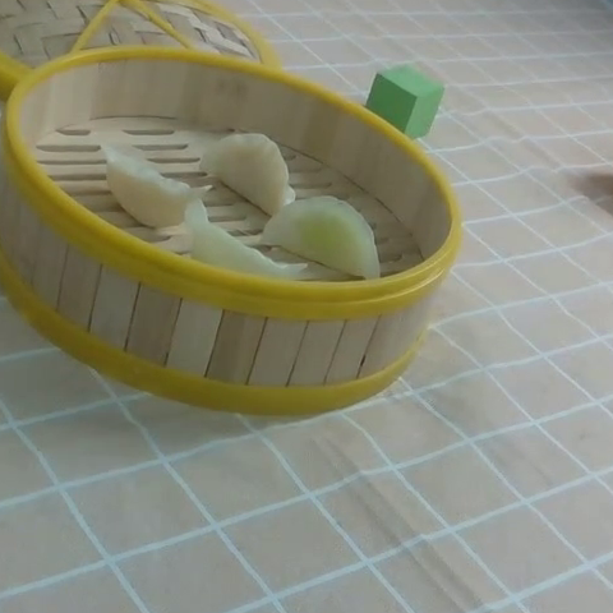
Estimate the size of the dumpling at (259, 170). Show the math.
Physical size: about 4.8 cm
Edge pixels: (217, 141), (293, 193)
Size in pixels = sqrt((293 - 217)^2 + (193 - 141)^2) = 92 px
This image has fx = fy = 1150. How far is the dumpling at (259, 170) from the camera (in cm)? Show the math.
Depth = focal length * physical size / size in pixels = 1150 * 4.8 / 92 = 60.0 cm
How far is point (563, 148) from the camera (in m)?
0.818
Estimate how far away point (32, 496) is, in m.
0.433
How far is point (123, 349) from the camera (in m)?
0.489
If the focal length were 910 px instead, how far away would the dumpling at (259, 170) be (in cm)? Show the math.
Depth = focal length * physical size / size in pixels = 910 * 4.8 / 92 = 47.5 cm
